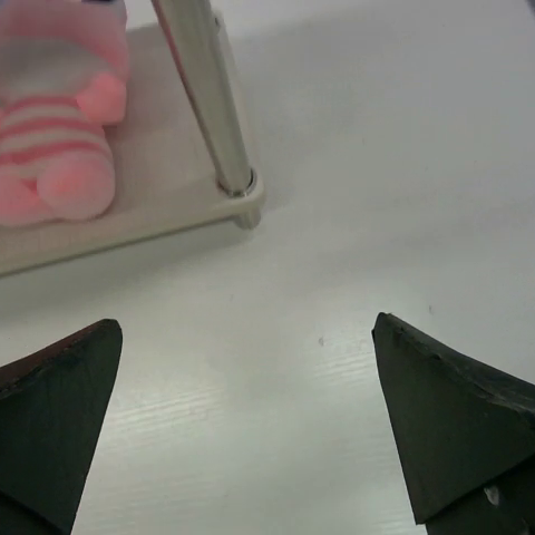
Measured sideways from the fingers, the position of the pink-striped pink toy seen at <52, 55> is 0.131 m to the left.
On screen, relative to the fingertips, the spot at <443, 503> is lower.
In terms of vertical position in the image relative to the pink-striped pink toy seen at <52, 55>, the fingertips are further down.
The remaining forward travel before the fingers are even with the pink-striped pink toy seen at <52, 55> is 0.211 m.
